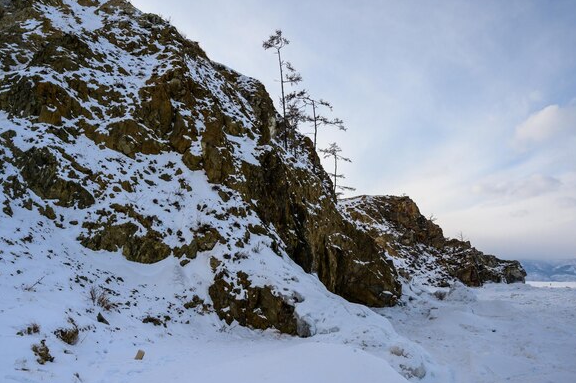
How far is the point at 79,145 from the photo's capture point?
14.1m

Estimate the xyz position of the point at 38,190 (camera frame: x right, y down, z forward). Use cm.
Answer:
(-901, -3, 1206)

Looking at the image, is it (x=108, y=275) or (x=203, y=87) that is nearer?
(x=108, y=275)

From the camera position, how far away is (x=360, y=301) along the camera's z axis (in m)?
22.6

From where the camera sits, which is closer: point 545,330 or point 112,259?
point 112,259

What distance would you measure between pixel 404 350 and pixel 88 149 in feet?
47.7

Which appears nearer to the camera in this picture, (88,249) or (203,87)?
(88,249)

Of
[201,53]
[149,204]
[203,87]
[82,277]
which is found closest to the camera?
[82,277]

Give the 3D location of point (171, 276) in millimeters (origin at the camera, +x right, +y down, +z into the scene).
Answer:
(-4370, 3199, 12379)

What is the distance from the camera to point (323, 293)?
1415 centimetres

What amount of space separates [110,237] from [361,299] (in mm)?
16626

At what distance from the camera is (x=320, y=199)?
75.5 ft

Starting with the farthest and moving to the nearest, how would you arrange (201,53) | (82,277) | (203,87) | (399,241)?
(399,241), (201,53), (203,87), (82,277)

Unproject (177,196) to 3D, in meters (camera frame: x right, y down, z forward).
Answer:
(-4.97, 0.23, 14.88)

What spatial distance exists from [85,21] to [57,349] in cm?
2028

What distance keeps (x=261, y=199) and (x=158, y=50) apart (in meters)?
11.1

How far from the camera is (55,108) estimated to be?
1408cm

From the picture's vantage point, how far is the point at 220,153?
16.8m

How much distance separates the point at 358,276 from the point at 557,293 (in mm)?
19674

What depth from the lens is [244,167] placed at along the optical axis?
57.0 feet

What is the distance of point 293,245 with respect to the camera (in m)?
17.7

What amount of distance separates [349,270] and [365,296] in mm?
2202

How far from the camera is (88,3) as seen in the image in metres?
21.7
